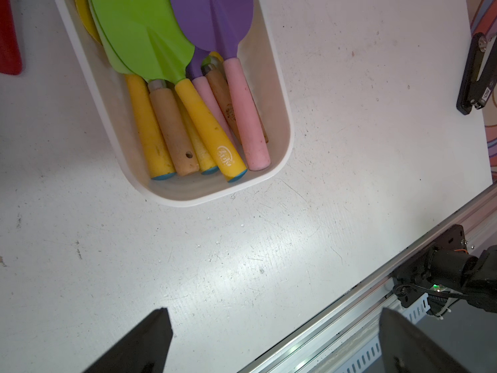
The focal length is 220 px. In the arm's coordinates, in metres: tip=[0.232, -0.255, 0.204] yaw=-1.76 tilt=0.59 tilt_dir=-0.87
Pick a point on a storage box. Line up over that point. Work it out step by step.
Storage box: pixel (286, 138)
Where the gripper would land: (211, 237)
Error right in the image ~ 0.070 m
Error up in the image ~ 0.105 m
Image right, in the arm's axes = (cos(yaw), sin(yaw)) = (cos(-1.76), sin(-1.76)) = (-0.188, -0.982)
Image up, in the arm's axes = (-sin(yaw), cos(yaw)) = (0.982, -0.188)
Move = error right * image right + error up * image up = 0.070 * (-0.188, -0.982) + 0.105 * (0.982, -0.188) = (0.090, -0.088) m
Goal = tip + move = (0.232, -0.255) + (0.090, -0.088) = (0.322, -0.343) m
Length of the move = sqrt(0.090**2 + (-0.088)**2) = 0.126 m
Lined up before moving (within 0.02 m)? 0.126 >= 0.02, so no
